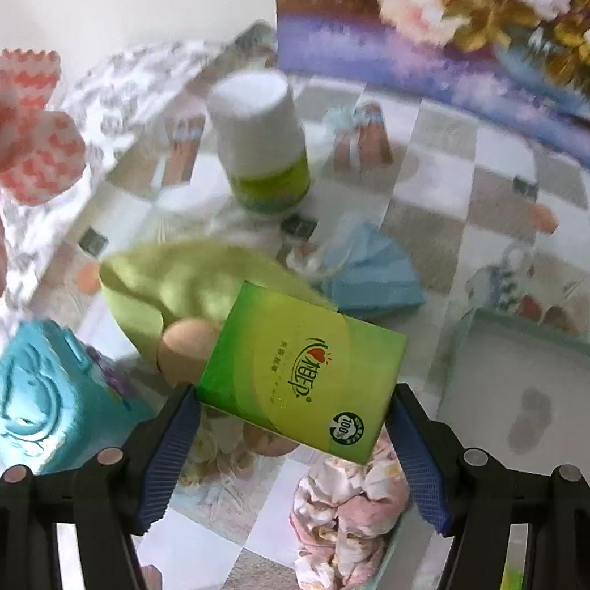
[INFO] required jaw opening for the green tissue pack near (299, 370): 5.8 cm.
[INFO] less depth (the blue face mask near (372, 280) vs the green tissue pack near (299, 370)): The green tissue pack.
